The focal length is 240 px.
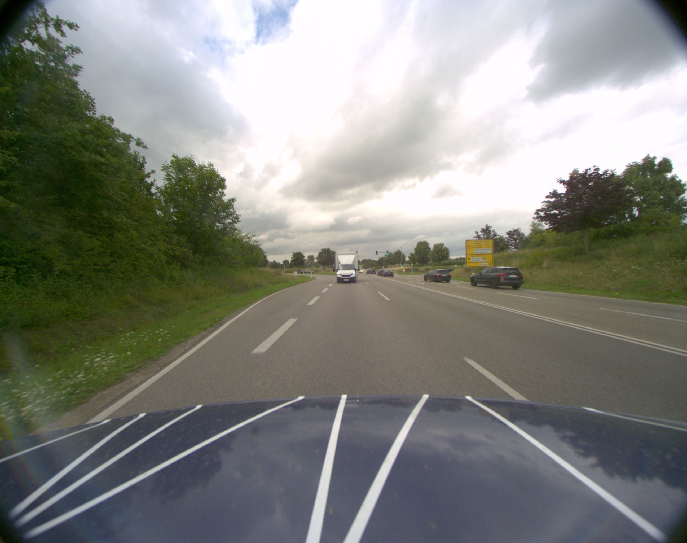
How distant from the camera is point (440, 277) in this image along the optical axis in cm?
2568

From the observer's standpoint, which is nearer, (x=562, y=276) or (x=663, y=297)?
(x=663, y=297)

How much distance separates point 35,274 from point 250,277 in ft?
60.7

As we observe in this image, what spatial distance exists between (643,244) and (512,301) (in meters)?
13.9

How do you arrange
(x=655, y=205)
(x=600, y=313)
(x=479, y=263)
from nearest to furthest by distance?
(x=600, y=313), (x=655, y=205), (x=479, y=263)

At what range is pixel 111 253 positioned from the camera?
414 inches

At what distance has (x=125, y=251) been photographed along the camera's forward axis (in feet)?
40.2

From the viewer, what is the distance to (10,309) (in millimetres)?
5848

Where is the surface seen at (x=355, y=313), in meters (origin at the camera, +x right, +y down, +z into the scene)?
(0.41, 1.46, 8.92)

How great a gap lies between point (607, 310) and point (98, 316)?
17743 millimetres

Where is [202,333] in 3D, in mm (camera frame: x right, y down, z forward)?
(-3895, 1618, 6605)

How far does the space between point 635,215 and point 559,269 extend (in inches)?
618

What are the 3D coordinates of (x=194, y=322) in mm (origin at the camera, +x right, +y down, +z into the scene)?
(-5149, 1659, 8243)

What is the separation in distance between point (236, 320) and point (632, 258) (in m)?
25.8

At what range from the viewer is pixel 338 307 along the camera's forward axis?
10343 mm

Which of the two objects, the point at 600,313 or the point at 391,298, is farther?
the point at 391,298

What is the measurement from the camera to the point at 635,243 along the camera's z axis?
719 inches

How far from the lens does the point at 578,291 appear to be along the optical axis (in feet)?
54.8

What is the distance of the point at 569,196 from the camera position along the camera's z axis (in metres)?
20.7

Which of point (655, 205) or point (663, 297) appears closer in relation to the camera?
point (663, 297)

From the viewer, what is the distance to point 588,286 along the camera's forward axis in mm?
16895

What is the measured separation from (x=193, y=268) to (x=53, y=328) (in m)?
11.9

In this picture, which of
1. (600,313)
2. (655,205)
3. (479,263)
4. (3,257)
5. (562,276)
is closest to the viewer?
(3,257)
